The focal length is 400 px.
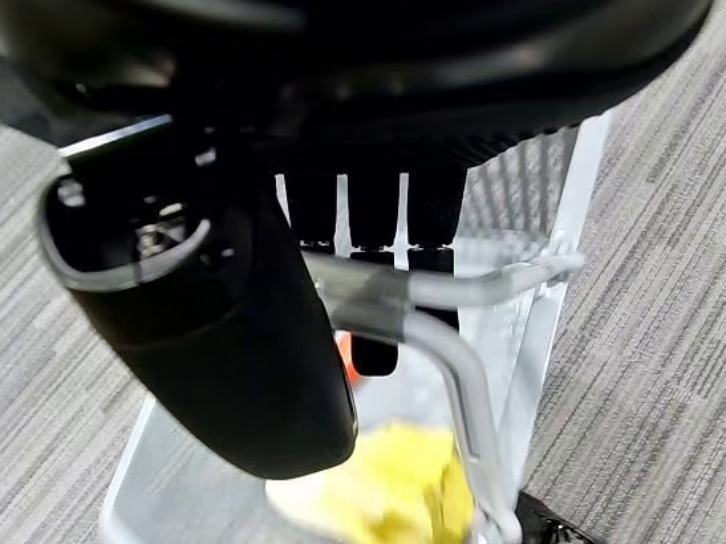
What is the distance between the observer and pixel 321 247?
0.13 meters

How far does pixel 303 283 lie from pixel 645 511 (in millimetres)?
623

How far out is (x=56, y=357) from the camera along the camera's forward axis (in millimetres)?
884

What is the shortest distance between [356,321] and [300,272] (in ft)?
0.17

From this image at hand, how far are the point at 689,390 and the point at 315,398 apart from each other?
0.65 meters

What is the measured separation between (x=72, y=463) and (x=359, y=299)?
0.92 metres

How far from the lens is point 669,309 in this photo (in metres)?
0.59

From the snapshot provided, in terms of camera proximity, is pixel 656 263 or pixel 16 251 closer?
pixel 656 263

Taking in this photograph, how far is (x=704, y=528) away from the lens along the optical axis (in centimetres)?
46.4

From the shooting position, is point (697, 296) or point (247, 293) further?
point (697, 296)

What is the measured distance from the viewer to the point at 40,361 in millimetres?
892

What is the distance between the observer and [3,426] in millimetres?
828

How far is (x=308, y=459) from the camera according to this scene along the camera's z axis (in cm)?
7.6

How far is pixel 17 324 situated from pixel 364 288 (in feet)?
4.08

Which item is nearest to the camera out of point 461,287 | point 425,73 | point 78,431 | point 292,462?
point 425,73

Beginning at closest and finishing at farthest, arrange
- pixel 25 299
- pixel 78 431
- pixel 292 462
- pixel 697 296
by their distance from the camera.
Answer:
1. pixel 292 462
2. pixel 697 296
3. pixel 78 431
4. pixel 25 299

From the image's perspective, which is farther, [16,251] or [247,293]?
[16,251]

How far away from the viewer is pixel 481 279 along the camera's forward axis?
134mm

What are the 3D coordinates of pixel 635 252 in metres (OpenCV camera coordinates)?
(0.416, -0.028, 0.639)

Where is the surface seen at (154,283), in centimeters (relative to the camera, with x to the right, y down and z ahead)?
(-2.6, 0.1, 4.9)

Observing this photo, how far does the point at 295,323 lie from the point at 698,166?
0.84 metres

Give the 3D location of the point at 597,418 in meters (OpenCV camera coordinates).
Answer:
(0.317, 0.199, 0.546)

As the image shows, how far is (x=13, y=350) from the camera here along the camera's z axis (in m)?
0.94
